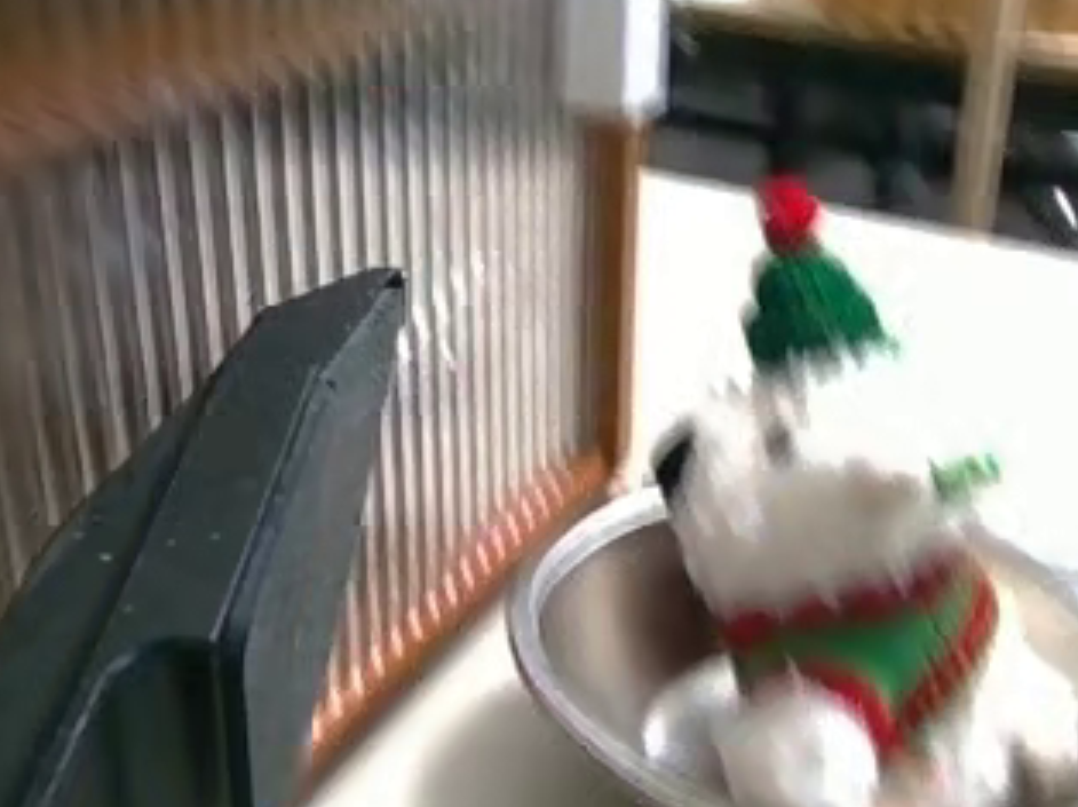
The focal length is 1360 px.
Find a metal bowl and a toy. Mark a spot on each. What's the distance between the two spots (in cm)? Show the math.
Metal bowl: pixel (609, 626), depth: about 34.5 cm
Toy: pixel (897, 712), depth: about 29.4 cm
Gap in the image plane: about 6.6 cm
Depth gap = 34.5 - 29.4 = 5.1 cm
Straight-line distance = sqrt(gap in the image plane^2 + depth gap^2) = sqrt(6.6^2 + 5.1^2) = 8.3 cm
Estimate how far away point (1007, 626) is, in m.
0.333
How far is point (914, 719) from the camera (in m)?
0.297
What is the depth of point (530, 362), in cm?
37.1
